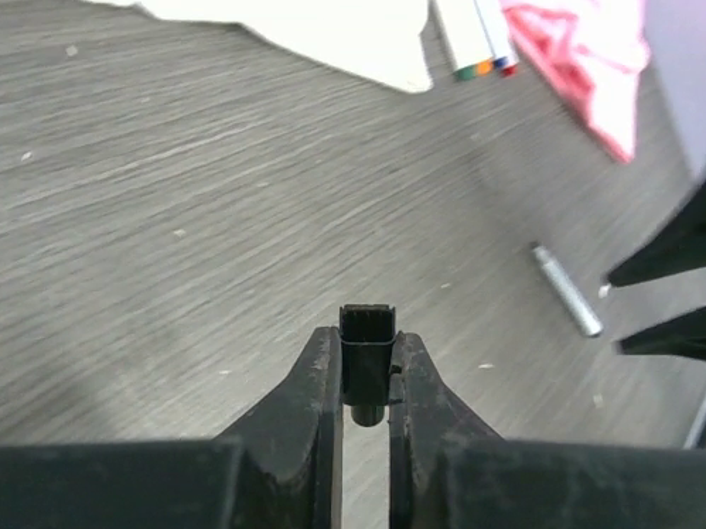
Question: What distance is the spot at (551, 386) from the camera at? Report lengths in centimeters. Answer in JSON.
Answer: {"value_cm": 36.6}

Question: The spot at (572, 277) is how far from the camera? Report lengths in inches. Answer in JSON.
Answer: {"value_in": 16.2}

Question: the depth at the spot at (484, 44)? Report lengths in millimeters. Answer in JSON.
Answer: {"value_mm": 370}

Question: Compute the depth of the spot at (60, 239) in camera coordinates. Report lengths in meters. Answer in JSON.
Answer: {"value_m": 0.194}

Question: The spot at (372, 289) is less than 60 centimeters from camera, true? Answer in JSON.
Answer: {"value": true}

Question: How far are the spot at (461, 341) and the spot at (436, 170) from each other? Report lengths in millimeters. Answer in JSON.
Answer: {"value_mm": 93}

